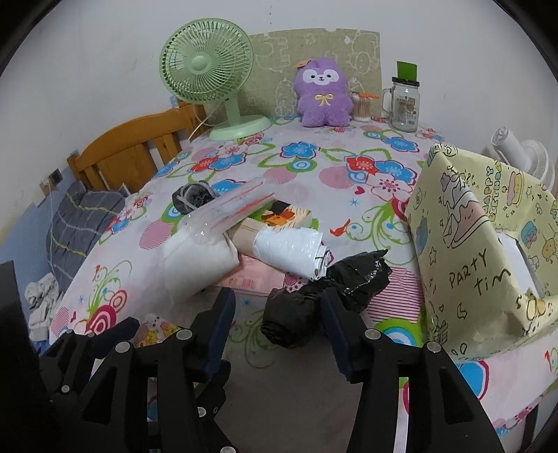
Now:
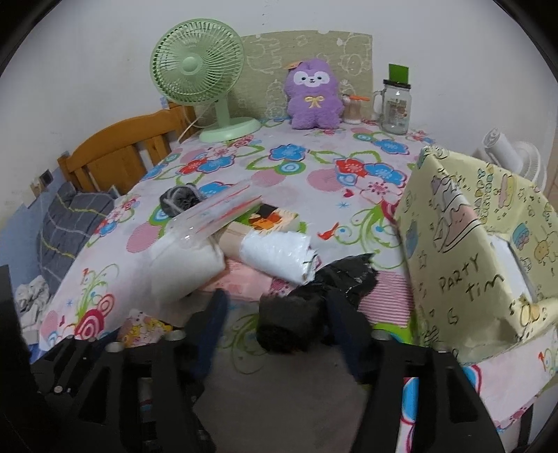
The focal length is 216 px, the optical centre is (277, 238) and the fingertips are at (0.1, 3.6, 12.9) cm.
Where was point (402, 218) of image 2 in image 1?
[413, 215]
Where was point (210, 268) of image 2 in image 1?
[224, 264]
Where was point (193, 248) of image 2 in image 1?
[207, 244]
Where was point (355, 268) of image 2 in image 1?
[365, 266]
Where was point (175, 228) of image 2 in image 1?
[188, 224]
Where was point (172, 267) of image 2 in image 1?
[186, 263]
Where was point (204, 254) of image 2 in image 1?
[218, 250]
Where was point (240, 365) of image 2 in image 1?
[253, 360]
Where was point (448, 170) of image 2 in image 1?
[457, 167]
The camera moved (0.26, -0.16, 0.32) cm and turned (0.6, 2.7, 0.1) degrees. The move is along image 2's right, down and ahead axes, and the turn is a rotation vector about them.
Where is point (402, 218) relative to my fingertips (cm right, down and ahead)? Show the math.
Same point in image 1: (413, 215)
Lens distortion: too large to triangulate
Estimated depth ≈ 18.3 cm
Right of the camera ≈ 12.2 cm
Down from the camera ≈ -2.0 cm
From the fingertips = (right, down, depth) - fingertips = (12.2, -2.0, 18.3) - (0.1, 3.6, 12.9) = (12.1, -5.6, 5.4) cm
Would closing now pinch that exact spot? no
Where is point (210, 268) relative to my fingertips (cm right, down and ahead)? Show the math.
Same point in image 1: (224, 264)
Lens distortion: small
Without the rotation = (224, 264) rotated by (-0.6, -2.7, -0.1) degrees = (213, 267)
Parallax in x = 213 - 210 = 3 px, too small to triangulate
Estimated depth ≈ 16.4 cm
Right of the camera ≈ -5.3 cm
Down from the camera ≈ 2.4 cm
From the fingertips = (right, down, depth) - fingertips = (-5.3, 2.4, 16.4) - (0.1, 3.6, 12.9) = (-5.4, -1.2, 3.5) cm
Would closing now pinch that exact spot? no
